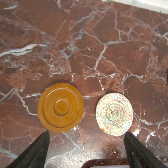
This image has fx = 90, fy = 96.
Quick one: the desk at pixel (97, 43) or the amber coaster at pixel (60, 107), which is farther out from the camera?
The desk.

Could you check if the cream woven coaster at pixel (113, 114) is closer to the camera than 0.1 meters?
No.

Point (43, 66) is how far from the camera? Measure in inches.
9.6 inches.

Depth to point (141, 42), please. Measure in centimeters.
29.2 centimeters.

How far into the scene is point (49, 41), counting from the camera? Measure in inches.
10.0 inches.

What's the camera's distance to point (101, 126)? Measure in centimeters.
24.3 centimeters.

